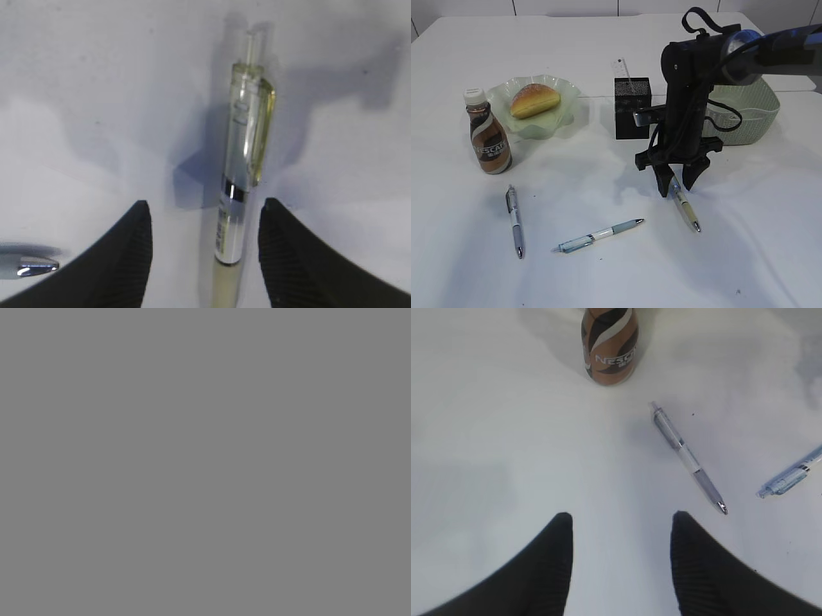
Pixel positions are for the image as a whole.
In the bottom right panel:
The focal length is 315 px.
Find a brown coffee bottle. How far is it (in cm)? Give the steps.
Location: (610, 343)
Endpoints: (582, 347), (635, 347)
Apparent span = 635 - 582 = 53 px
Real span ≈ 5.2 cm
Distance = focal length * real span / apparent span = 315 * 5.2 / 53 = 30.9 cm
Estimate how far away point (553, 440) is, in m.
0.358
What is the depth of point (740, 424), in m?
0.372
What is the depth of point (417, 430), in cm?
35.5
